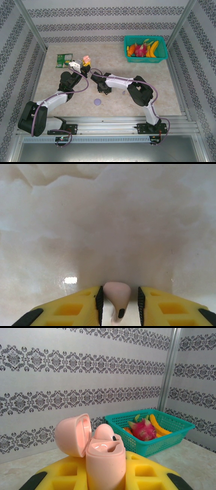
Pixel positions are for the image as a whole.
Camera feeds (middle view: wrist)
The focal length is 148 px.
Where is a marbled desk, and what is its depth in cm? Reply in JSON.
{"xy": [120, 220], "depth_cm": 8.2}
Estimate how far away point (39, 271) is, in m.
0.091
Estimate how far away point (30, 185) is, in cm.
7.9
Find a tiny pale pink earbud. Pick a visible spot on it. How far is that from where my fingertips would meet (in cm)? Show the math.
Where the fingertips would meet: at (121, 293), depth ≈ 9.3 cm
Tiny pale pink earbud: at (117, 294), depth ≈ 8.7 cm
Forward = object depth - fingertip depth = 8.7 - 9.3 = -0.6 cm
Right of the fingertips ≈ -0.2 cm
Down from the fingertips ≈ -0.1 cm
Distance = sqrt(forward^2 + right^2 + down^2) = sqrt((-0.6)^2 + (-0.2)^2 + (-0.1)^2) = 0.6 cm
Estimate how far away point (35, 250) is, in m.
0.088
